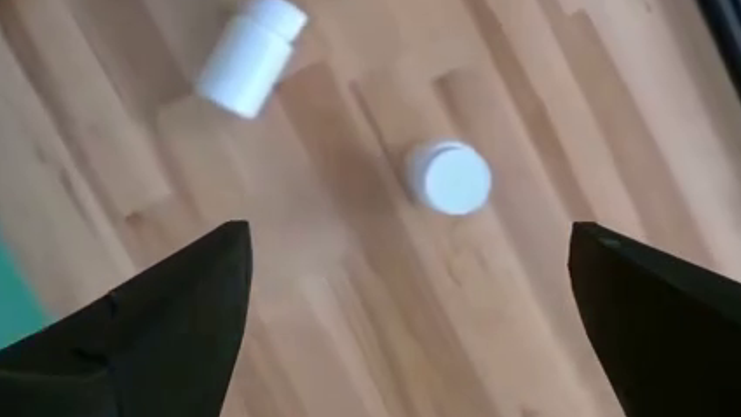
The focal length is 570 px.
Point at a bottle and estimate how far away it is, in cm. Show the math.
Location: (253, 51)
Endpoints: (222, 36), (282, 69)
Size in the image = √((282 - 222)² + (69 - 36)²) = 68 px
True size ≈ 3.9 cm
Distance = focal length · true size / size in the image = 570 · 3.9 / 68 = 32.7 cm
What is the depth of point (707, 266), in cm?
38.9
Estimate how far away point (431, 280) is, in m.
0.377
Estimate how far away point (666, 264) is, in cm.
8.5
